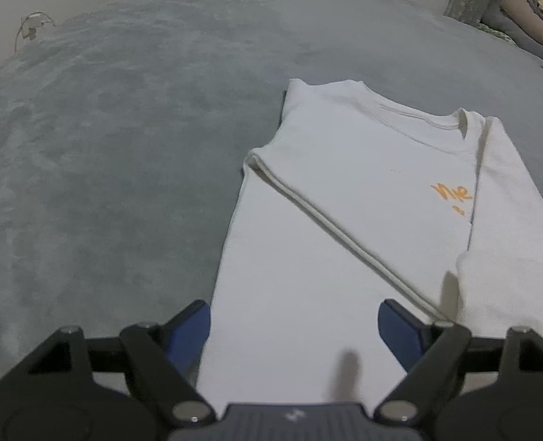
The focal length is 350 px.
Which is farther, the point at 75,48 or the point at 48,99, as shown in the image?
the point at 75,48

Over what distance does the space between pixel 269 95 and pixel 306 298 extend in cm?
23.4

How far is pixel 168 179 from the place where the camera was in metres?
0.247

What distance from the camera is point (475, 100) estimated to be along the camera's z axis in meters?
0.488

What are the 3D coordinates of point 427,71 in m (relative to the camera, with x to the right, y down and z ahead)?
(0.267, -0.261, 0.527)

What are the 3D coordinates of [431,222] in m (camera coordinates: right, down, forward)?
(0.123, 0.001, 0.251)

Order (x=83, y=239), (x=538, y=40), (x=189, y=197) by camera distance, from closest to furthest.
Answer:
(x=83, y=239) < (x=189, y=197) < (x=538, y=40)

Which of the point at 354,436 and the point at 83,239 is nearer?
the point at 354,436

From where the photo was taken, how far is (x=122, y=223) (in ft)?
0.699

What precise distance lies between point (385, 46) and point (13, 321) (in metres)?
0.667

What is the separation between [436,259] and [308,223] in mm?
93

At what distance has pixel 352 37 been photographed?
0.568 meters

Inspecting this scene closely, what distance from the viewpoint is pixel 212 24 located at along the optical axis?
49.5cm

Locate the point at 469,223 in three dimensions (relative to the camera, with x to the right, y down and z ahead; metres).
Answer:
(0.163, 0.002, 0.258)

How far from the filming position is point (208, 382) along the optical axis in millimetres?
155

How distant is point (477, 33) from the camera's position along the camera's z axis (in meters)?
1.022

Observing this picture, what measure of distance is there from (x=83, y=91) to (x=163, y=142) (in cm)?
12.9

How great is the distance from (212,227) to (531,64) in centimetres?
137.9

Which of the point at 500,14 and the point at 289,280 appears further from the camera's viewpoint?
the point at 500,14

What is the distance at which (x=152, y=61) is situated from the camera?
0.368 m

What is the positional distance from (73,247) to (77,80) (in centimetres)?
22.5

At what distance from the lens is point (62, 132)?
10.15 inches

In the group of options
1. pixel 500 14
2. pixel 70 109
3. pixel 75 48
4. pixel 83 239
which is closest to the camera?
pixel 83 239
